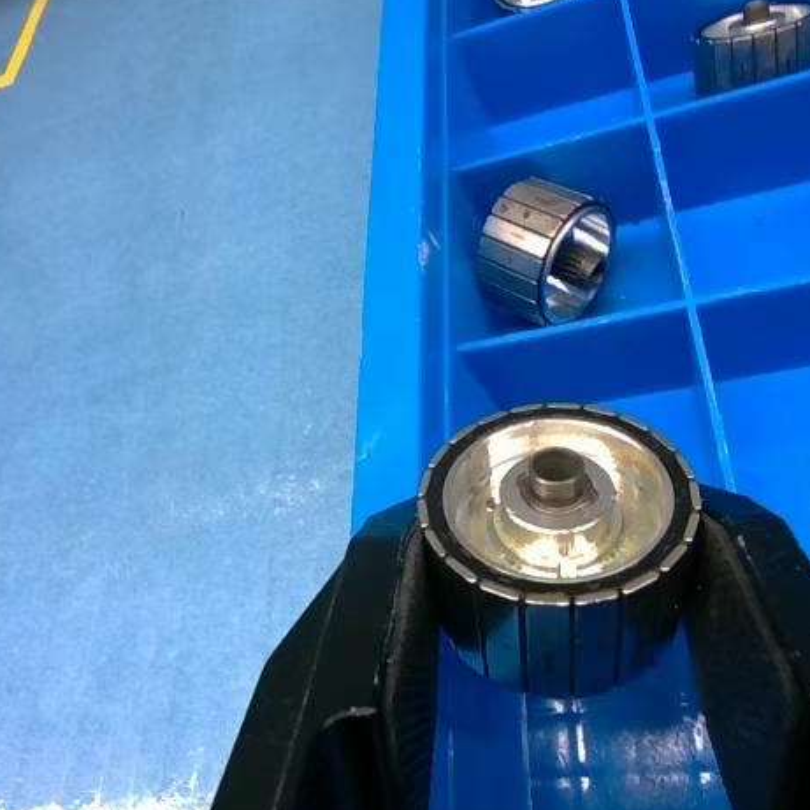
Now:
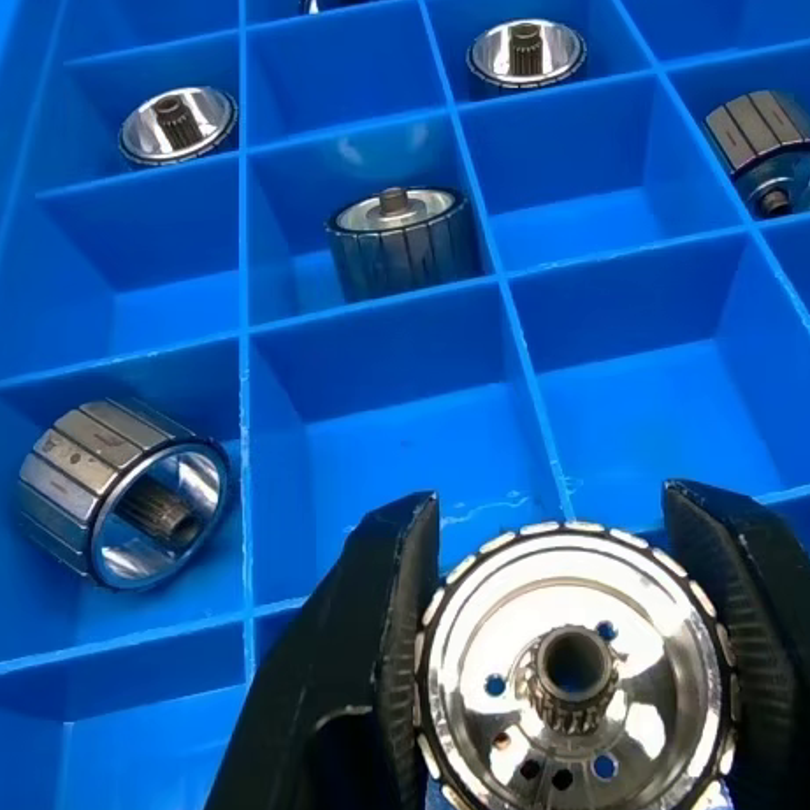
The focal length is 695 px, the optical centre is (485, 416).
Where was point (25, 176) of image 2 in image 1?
[448, 18]
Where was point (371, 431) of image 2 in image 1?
[729, 216]
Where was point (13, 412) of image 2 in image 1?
[465, 190]
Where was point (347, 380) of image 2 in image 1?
[715, 168]
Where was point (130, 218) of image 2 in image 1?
[517, 52]
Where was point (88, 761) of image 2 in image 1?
hidden
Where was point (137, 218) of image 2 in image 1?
[523, 52]
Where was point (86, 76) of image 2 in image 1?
out of view
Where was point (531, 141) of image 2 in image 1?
out of view
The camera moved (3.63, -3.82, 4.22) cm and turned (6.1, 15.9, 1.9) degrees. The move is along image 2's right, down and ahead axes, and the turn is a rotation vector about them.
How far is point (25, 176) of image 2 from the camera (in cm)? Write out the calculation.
Match in image 1: (448, 18)
Lens distortion: too large to triangulate
Estimated depth ≈ 15.8 cm
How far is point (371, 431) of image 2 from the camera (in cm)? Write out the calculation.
Match in image 1: (729, 216)
Lens distortion: small
Without the rotation = (729, 216) rotated by (-6.1, -15.9, -1.9) degrees = (519, 299)
Parallax in x = 519 - 371 = 148 px
Pixels from centre = 519 - 485 = 34 px
Depth = (focal length × move right - pixels from centre × move ahead) / parallax = (695 × 3.63 - 34 × 4.22) / 148 = (2522.85 - 143.48) / 148 = 2379.37 / 148 = 16.1 cm
